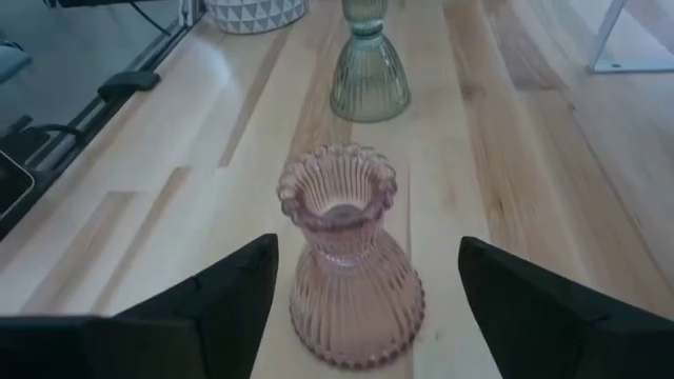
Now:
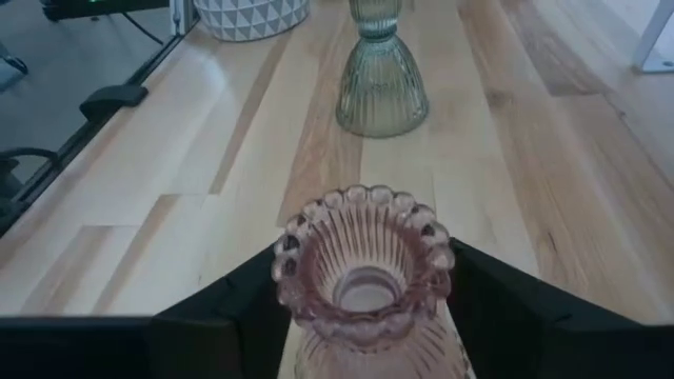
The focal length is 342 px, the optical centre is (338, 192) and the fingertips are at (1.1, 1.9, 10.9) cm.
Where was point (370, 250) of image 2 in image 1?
[346, 190]
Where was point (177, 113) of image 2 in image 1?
[187, 97]
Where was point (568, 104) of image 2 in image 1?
[529, 97]
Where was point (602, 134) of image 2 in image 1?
[553, 123]
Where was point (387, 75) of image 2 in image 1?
[373, 68]
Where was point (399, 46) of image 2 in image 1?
[385, 43]
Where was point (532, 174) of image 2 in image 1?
[491, 153]
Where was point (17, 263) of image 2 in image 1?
[54, 221]
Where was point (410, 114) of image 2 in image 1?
[393, 102]
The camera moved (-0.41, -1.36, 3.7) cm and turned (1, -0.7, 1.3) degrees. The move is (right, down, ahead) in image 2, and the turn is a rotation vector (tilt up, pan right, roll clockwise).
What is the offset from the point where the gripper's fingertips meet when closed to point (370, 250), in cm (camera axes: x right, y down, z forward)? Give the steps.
In image 1: (346, 190)
Lens distortion: small
Without the rotation = (346, 190) rotated by (-1, 0.7, -1.3) degrees = (350, 196)
Shift in y = 196 - 250 = -54 px
Pixels from centre = 196 - 192 = 4 px
Depth = (focal length × move down - pixels from centre × move ahead) / shift = (342 × (-1.36) - 4 × 3.7) / (-54) = (-465.12 - 14.8) / (-54) = -479.92 / (-54) = 8.9 cm
Right of the camera = (x - centre x) × depth / focal length = (370 - 338) × 8.9 / 342 = 0.8 cm
Down from the camera = (y - centre y) × depth / focal length = (250 - 192) × 8.9 / 342 = 1.5 cm
From the fingertips = (right, down, depth) - fingertips = (0.8, 1.5, 8.9) - (1.1, 1.9, 10.9) = (-0.3, -0.4, -2.0) cm
Between the fingers? maybe
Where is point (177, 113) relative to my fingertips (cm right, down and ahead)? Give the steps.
In image 1: (187, 97)
Lens distortion: small
Without the rotation = (187, 97) rotated by (-1, 0.7, -1.3) degrees = (191, 107)
Shift in x = 191 - 177 = 14 px
Pixels from centre = 191 - 338 = -147 px
Depth = (focal length × move right - pixels from centre × move ahead) / shift = (342 × (-0.41) - (-147) × 3.7) / 14 = (-140.22 - (-543.9)) / 14 = 403.68 / 14 = 28.8 cm
Right of the camera = (x - centre x) × depth / focal length = (177 - 338) × 28.8 / 342 = -13.6 cm
Down from the camera = (y - centre y) × depth / focal length = (113 - 192) × 28.8 / 342 = -6.7 cm
From the fingertips = (right, down, depth) - fingertips = (-13.6, -6.7, 28.8) - (1.1, 1.9, 10.9) = (-14.7, -8.6, 17.9) cm
Between the fingers? no
